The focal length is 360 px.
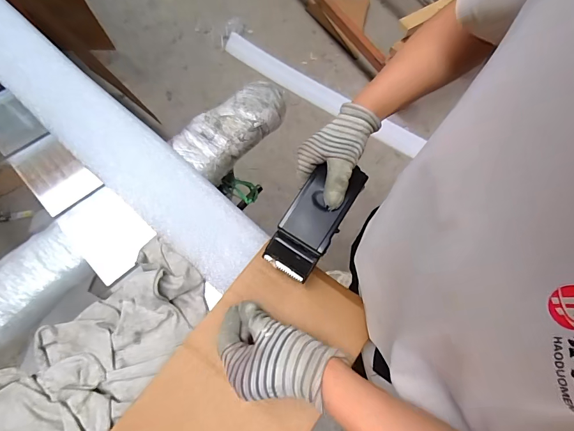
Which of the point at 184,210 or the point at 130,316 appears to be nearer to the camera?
the point at 130,316

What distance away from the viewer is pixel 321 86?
164.9cm

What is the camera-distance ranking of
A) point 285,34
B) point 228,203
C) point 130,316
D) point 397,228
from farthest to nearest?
point 285,34
point 228,203
point 130,316
point 397,228

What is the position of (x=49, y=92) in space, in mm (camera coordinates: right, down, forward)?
(-343, -179, 554)

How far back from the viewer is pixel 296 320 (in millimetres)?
432

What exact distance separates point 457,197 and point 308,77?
150.8cm

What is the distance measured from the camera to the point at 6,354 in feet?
1.671

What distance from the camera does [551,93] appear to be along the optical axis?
202mm

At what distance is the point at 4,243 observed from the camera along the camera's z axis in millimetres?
1405

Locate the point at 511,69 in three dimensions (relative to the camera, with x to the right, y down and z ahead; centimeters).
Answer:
(15.1, -9.8, 22.7)

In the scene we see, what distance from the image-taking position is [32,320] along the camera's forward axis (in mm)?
495

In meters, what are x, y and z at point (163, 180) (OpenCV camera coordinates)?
(-0.166, -0.049, 0.506)

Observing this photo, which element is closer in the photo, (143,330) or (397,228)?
(397,228)

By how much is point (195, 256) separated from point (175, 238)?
0.124ft

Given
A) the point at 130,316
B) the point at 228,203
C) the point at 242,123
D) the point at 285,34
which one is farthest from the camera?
the point at 285,34

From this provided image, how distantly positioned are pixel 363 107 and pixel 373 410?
0.314m

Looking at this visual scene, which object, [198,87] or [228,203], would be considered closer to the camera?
[228,203]

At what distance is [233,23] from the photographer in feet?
5.692

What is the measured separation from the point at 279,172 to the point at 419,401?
1333 millimetres

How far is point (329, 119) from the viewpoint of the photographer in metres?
1.743

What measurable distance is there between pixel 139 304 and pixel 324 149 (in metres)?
0.284

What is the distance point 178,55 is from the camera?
1.770 metres
